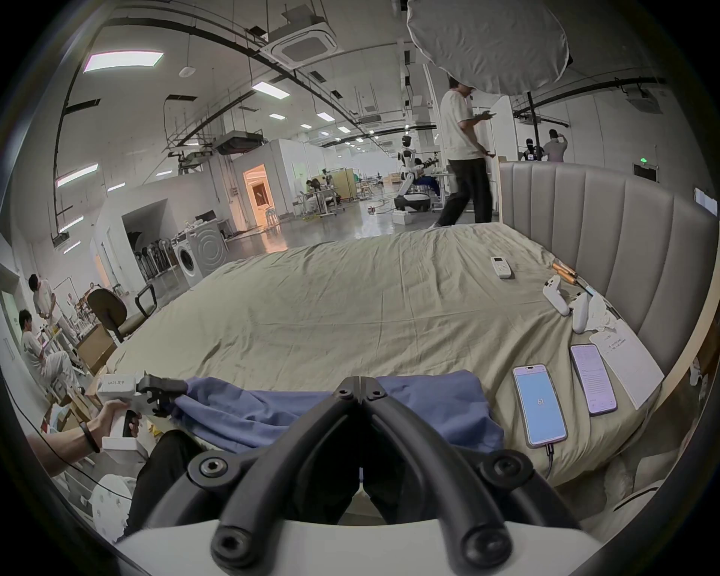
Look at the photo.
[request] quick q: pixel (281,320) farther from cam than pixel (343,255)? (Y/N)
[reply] N
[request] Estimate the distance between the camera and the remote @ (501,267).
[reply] Around 57.9 cm.
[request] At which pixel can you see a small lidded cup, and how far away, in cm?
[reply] This image doesn't seem to have a small lidded cup in it.
